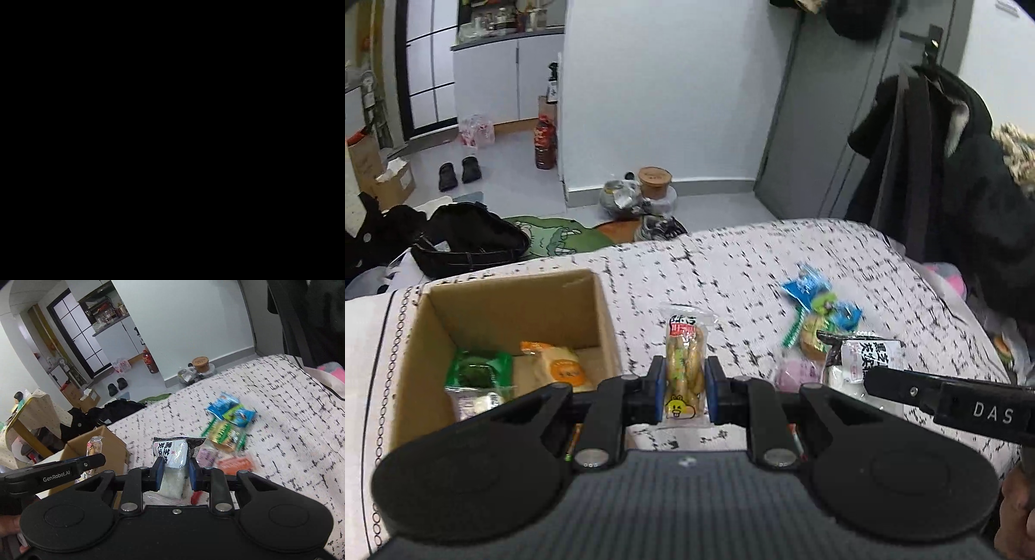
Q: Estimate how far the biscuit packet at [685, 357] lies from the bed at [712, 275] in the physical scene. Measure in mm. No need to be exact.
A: 251 mm
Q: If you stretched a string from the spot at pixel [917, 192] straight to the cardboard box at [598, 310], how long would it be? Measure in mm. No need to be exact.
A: 501 mm
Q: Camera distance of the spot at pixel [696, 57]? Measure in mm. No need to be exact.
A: 1021 mm
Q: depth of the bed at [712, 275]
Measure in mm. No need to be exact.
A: 386 mm
